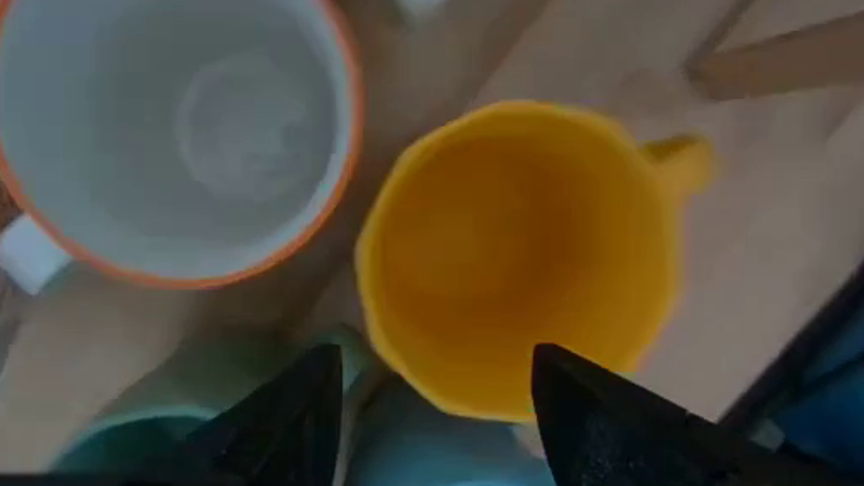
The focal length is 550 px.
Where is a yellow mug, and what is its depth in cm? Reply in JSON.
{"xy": [517, 246], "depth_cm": 22.7}
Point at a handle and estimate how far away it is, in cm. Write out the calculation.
Position in the image: (28, 253)
Opposite edges: (4, 230), (51, 277)
Span in the image = √((51 − 4)² + (277 − 230)²) = 66 px
Real span ≈ 1.6 cm
Depth = focal length × real span ÷ span in the image = 550 × 1.6 ÷ 66 = 13.3 cm
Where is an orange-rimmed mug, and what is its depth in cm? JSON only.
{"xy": [172, 98], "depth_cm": 20.6}
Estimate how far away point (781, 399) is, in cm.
27.0
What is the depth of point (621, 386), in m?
0.084
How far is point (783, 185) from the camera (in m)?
0.249
